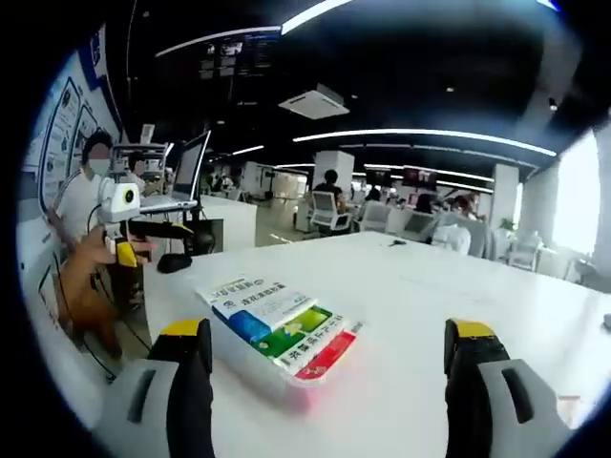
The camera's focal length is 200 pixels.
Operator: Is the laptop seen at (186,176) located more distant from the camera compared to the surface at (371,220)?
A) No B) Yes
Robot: A)
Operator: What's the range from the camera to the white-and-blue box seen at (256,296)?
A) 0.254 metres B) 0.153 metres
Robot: A)
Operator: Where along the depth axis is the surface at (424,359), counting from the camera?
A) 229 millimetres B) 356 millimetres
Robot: A)
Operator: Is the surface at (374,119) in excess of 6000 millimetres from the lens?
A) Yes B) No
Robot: B)
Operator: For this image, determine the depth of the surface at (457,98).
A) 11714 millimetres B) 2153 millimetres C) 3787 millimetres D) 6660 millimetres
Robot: B)
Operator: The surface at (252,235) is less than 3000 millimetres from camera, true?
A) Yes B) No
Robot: A)
